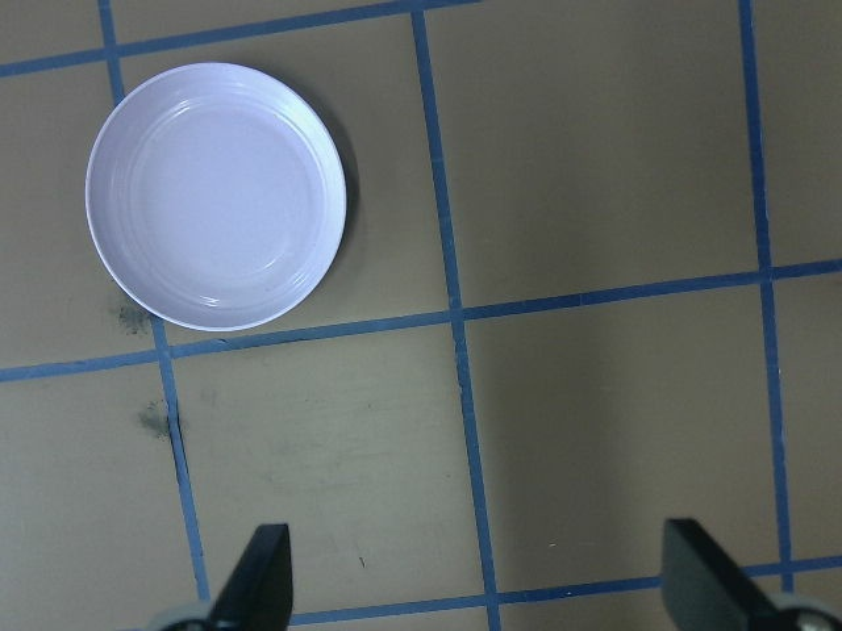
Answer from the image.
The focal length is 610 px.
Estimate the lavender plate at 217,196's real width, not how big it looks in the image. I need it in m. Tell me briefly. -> Just about 0.197 m.
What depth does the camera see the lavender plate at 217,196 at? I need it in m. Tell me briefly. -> Somewhere near 0.477 m.
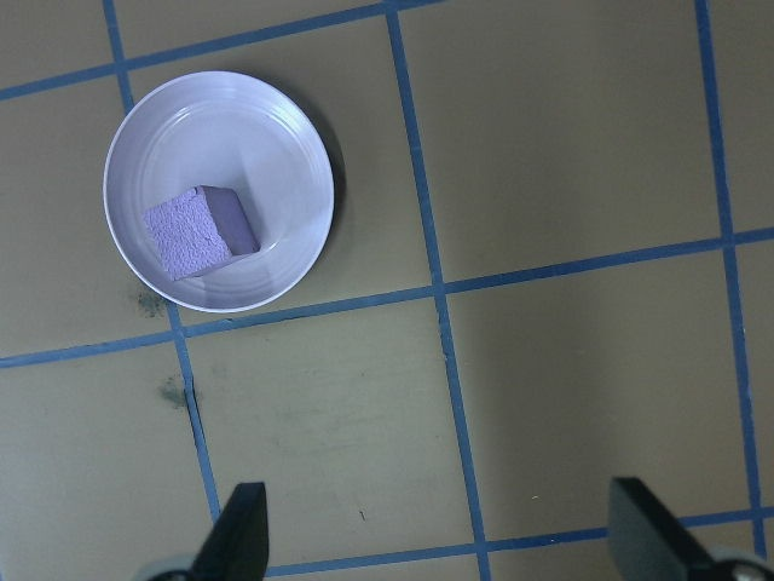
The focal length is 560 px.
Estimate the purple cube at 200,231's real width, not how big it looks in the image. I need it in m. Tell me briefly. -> Just about 0.077 m.
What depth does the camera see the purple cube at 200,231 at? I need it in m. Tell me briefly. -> Somewhere near 0.424 m.
